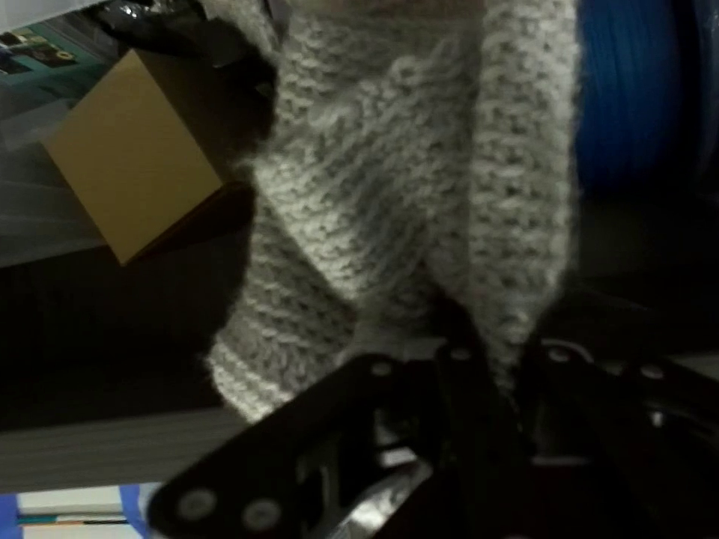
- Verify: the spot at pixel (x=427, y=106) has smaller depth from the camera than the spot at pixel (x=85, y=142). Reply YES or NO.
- YES
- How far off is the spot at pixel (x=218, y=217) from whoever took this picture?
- 39.0 centimeters
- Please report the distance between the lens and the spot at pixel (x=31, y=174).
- 41.9 centimeters
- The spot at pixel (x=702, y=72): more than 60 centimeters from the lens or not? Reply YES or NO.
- NO
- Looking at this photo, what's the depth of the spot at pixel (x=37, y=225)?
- 42.7 centimeters
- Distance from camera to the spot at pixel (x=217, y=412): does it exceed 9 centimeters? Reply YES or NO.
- YES
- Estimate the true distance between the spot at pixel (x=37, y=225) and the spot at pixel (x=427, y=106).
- 38.8 centimeters
